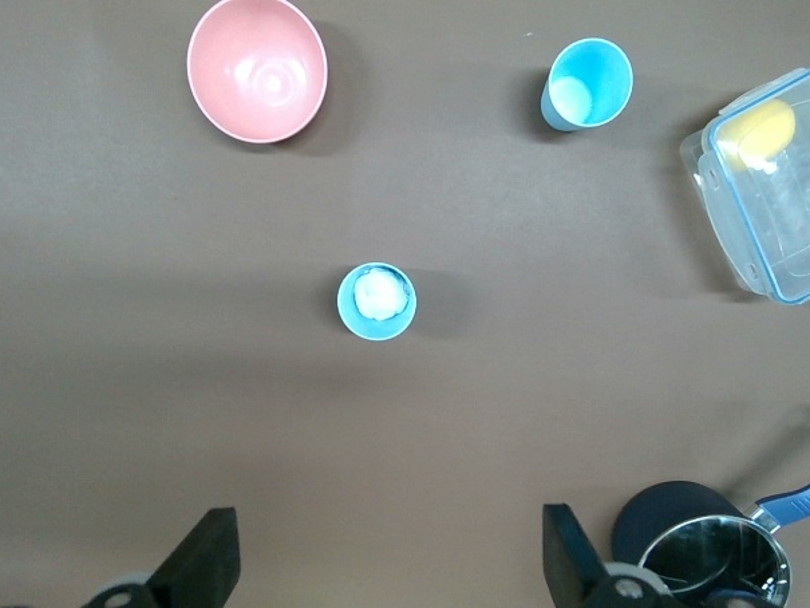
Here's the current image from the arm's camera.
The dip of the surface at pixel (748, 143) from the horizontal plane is 10 deg.
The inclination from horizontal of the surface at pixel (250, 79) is 11 deg.
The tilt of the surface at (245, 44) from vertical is 59 deg.
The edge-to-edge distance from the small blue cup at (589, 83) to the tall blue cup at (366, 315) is 8.3 inches.
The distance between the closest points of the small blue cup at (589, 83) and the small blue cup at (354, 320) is 8.3 inches.
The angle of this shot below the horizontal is 81 deg.
